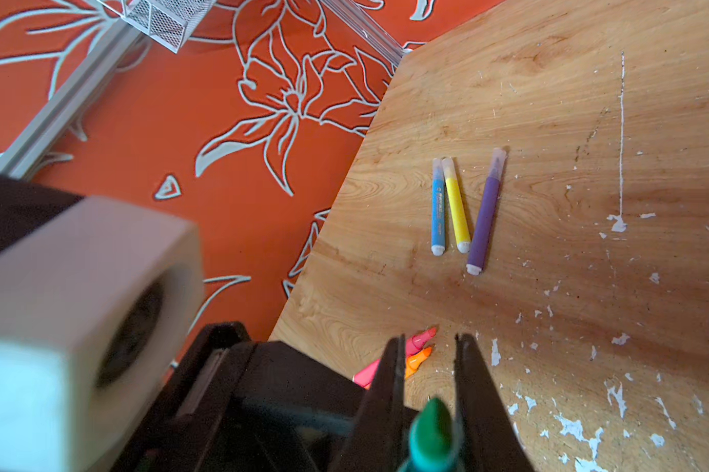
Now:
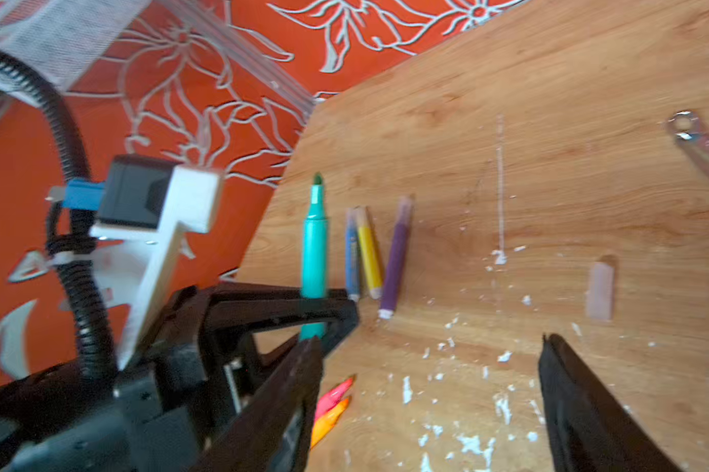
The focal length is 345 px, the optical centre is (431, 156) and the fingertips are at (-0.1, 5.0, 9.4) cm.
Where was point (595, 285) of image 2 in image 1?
out of view
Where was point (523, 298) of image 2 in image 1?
[650, 275]
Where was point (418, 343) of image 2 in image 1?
[510, 306]
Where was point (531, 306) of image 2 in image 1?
[662, 286]
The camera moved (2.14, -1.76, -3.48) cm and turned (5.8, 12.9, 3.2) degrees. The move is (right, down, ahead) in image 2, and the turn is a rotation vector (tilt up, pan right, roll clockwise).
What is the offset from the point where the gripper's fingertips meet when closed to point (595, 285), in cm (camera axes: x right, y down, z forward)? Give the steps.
In image 1: out of view, so can't triangulate
Depth ≈ 25.1 cm
Right of the camera ≈ 12.0 cm
Down from the camera ≈ 8.8 cm
Offset = (right, down, depth) - fingertips = (12.0, 8.8, 25.1) - (-0.1, 5.0, 9.4) = (12.1, 3.8, 15.7) cm
Is that point where the fingertips would close? no
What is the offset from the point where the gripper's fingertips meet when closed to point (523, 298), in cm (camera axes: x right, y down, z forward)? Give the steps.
In image 1: (650, 275)
Lens distortion: small
Without the rotation = (650, 275) rotated by (-5.8, -12.9, -3.2) degrees = (565, 290)
Shift in x = 565 - 523 = 42 px
Pixels from centre = 565 - 431 = 134 px
Depth = (focal length · move right - pixels from centre · move ahead) / shift = (345 · 2.14 - 134 · (-3.48)) / 42 = (738.3 - (-466.32)) / 42 = 1204.62 / 42 = 28.7 cm
Right of the camera ≈ 7.6 cm
Down from the camera ≈ 11.0 cm
Offset = (right, down, depth) - fingertips = (7.6, 11.0, 28.7) - (-0.1, 5.0, 9.4) = (7.7, 6.0, 19.3) cm
Is that point where the fingertips would close? no
